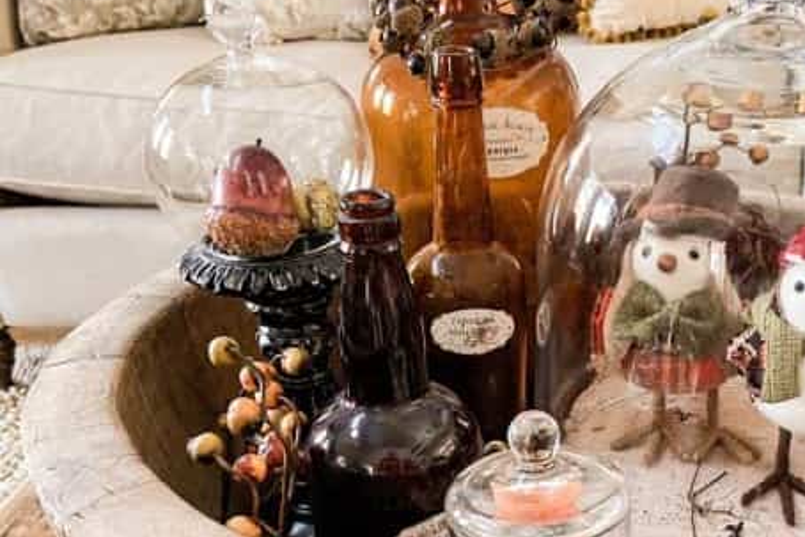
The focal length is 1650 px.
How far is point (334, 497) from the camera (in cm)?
85.2
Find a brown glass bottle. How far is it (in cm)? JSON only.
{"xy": [382, 406], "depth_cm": 84.9}
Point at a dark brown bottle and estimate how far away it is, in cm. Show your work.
Location: (470, 259)
Opposite edges: (449, 46), (488, 436)
Span in the image = sqrt((488 - 449)^2 + (436 - 46)^2) = 392 px
True span: about 22.8 cm
Depth = focal length * true span / span in the image = 1650 * 22.8 / 392 = 96.0 cm
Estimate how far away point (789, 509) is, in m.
0.949
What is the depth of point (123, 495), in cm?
76.1
